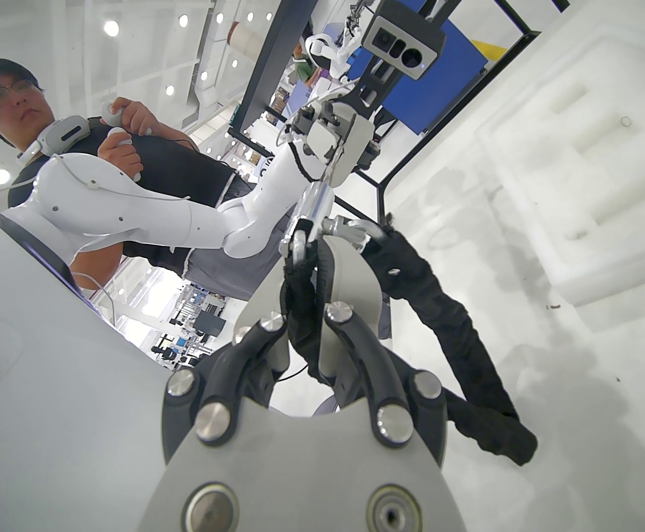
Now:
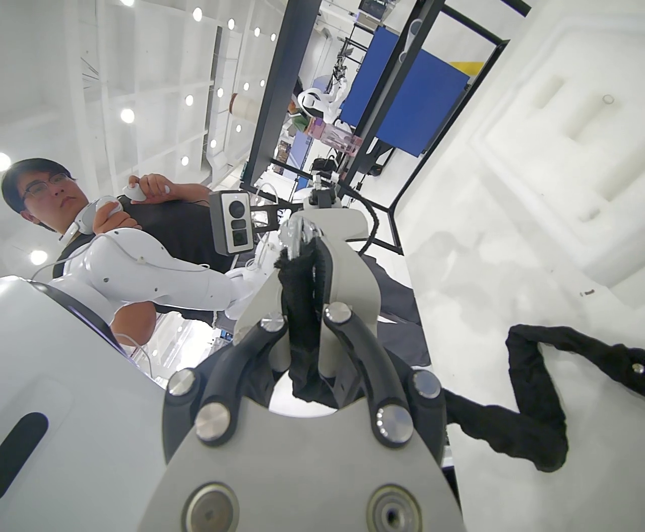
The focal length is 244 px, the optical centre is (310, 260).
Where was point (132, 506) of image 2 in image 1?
[84, 449]
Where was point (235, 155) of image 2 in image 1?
[227, 94]
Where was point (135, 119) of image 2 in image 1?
[119, 33]
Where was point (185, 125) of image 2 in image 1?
[174, 49]
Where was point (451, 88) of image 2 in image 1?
[467, 69]
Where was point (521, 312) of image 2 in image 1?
[487, 312]
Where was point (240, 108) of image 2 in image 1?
[240, 40]
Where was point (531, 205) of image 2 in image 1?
[523, 212]
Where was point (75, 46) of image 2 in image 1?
out of view
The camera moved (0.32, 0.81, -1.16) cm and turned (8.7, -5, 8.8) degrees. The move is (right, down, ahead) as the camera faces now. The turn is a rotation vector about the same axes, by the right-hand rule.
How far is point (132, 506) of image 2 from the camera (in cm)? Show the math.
Match in image 1: (84, 449)
Lens distortion: too large to triangulate
Depth ~ 20.5 cm
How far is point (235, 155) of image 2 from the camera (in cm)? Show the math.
Match in image 1: (227, 94)
Lens distortion: too large to triangulate
Depth ~ 612.6 cm
